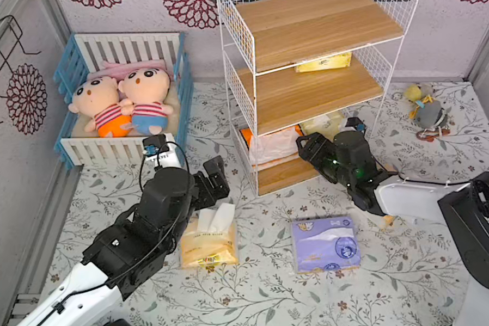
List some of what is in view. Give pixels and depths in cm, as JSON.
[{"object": "plush doll blue shorts", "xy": [147, 90], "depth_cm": 100.9}, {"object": "plush doll orange shorts", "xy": [99, 99], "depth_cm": 102.0}, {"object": "small grey yellow plush toy", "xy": [428, 114], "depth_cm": 108.6}]
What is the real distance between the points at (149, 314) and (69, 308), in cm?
39.5
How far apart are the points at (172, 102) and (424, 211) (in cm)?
67.2
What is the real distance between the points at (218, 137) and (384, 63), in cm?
49.2
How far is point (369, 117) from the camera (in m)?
1.158
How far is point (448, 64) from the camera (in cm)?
125.8
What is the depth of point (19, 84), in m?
0.944
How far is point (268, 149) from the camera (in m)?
0.978
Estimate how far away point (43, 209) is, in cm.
102.4
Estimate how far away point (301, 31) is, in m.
0.750
